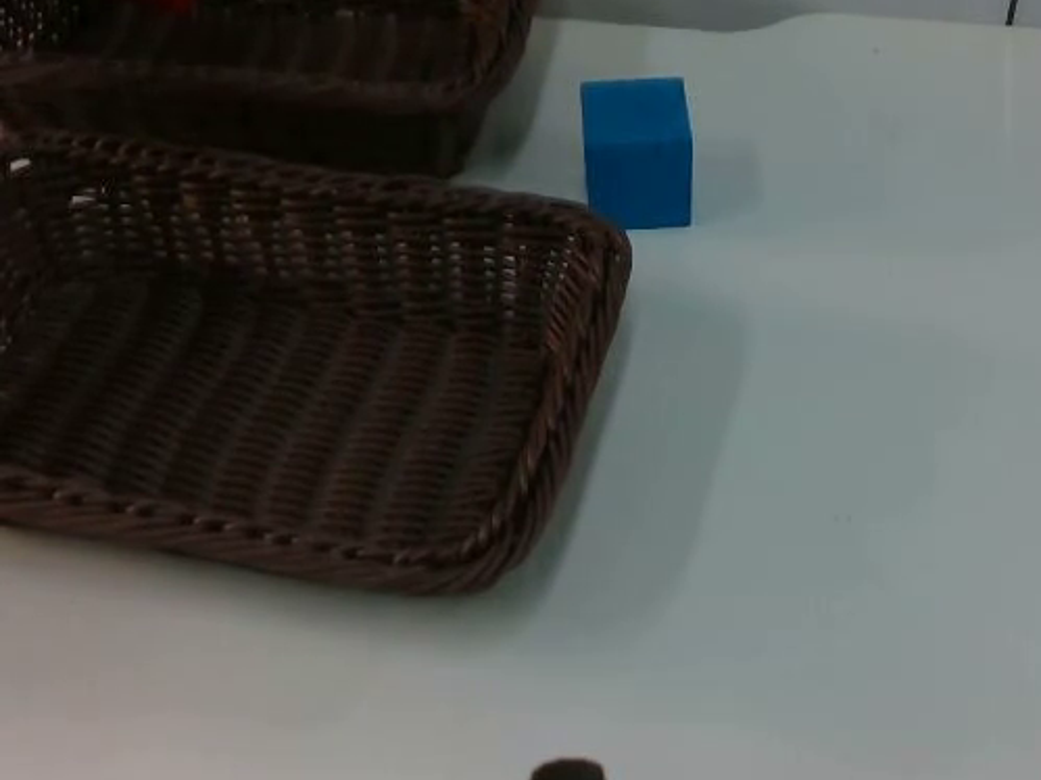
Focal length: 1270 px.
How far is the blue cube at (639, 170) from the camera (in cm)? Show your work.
Real size ~ 6.7 cm
Endpoints: (635, 79), (642, 227)
Size in pixels = sqrt((642 - 635)**2 + (227 - 79)**2) = 148 px
Distance from the camera = focal length * real size / size in pixels = 1270 * 6.7 / 148 = 57.5 cm
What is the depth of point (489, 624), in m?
0.459
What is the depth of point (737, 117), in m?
0.664
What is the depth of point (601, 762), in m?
0.423
